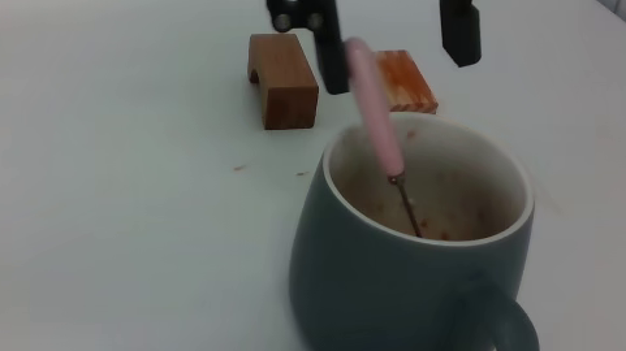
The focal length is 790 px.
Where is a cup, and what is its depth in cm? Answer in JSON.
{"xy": [401, 312], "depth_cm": 29.1}
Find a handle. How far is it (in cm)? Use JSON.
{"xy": [486, 310], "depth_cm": 27.3}
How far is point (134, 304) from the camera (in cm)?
35.0
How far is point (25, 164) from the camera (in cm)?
41.6
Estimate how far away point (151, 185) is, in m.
0.412
